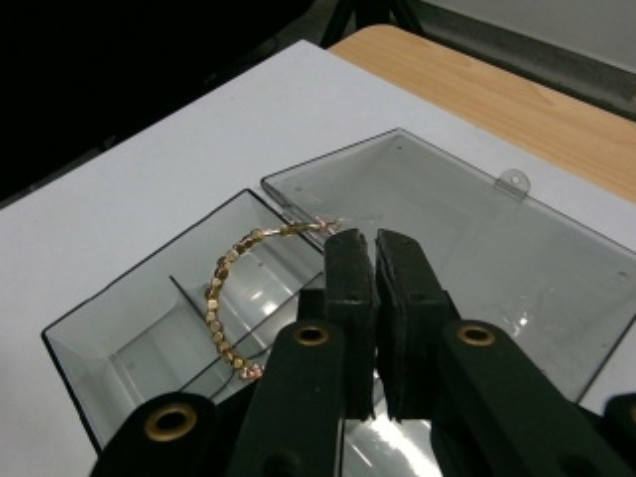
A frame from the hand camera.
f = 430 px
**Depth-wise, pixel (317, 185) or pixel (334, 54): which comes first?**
Pixel (317, 185)

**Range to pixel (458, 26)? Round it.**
59 inches

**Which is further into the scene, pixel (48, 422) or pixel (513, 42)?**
Pixel (513, 42)

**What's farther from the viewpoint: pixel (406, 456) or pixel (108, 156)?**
Pixel (108, 156)

